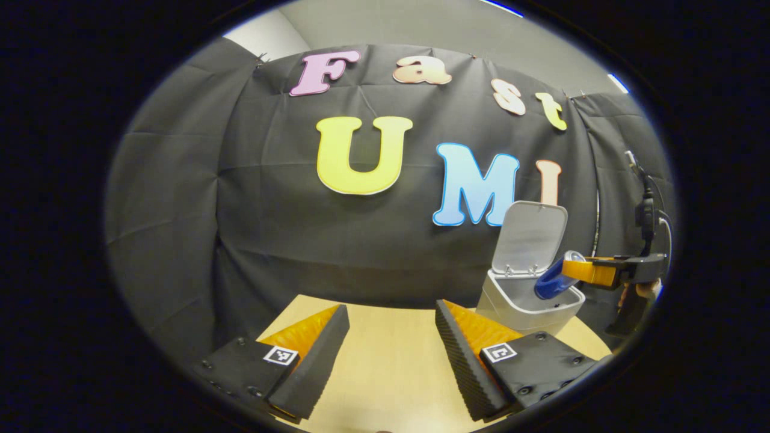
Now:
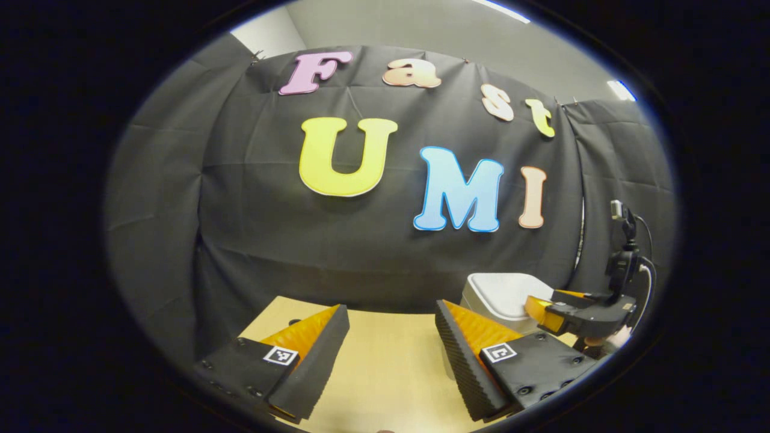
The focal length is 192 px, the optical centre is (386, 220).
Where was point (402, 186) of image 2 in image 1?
[420, 182]
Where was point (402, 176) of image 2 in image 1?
[420, 173]
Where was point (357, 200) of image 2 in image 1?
[376, 198]
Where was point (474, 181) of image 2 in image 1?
[490, 176]
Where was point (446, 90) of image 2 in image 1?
[457, 86]
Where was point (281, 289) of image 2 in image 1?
[303, 289]
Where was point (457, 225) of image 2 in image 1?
[475, 220]
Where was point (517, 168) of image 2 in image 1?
[532, 161]
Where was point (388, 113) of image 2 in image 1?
[402, 110]
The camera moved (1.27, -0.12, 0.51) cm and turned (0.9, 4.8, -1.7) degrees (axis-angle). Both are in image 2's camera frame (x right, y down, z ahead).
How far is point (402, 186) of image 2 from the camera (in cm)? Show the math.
Match in image 1: (420, 182)
Lens distortion: small
Corrected for the turn = (420, 182) rotated by (-0.9, -4.8, 1.7) degrees = (405, 186)
Parallax in x = 405 - 402 = 3 px, too small to triangulate
Estimated depth ≈ 62.7 cm
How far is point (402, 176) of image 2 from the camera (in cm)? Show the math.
Match in image 1: (420, 173)
Lens distortion: too large to triangulate
Estimated depth ≈ 62.5 cm
